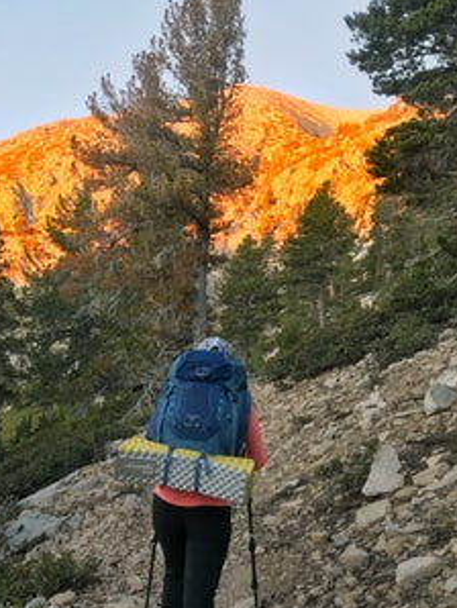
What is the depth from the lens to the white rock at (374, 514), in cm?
585.4
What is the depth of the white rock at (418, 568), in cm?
464.8
